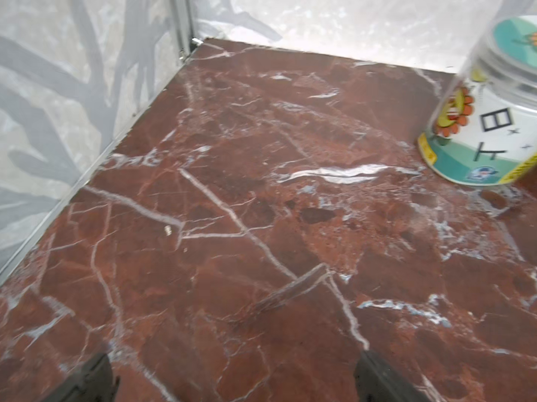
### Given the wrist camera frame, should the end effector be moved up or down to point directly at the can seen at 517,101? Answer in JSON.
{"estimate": "up"}

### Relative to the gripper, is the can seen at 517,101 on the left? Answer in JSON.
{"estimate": false}

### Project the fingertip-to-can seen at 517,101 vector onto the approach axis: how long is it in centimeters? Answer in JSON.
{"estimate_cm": 11.2}

